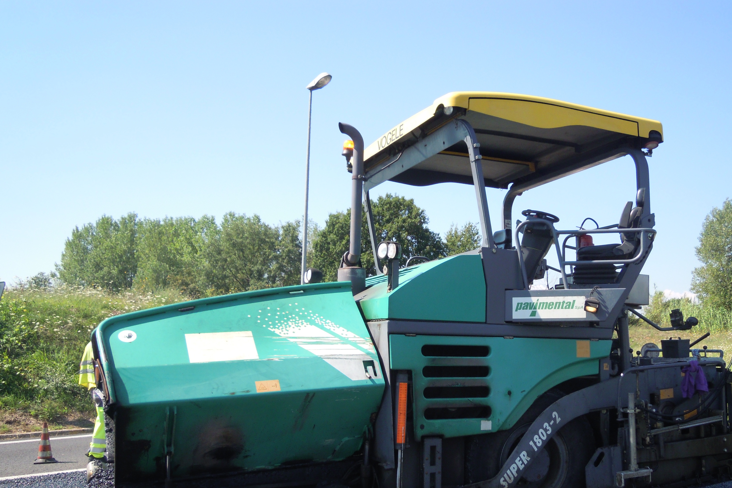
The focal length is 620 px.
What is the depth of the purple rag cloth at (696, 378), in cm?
503.9
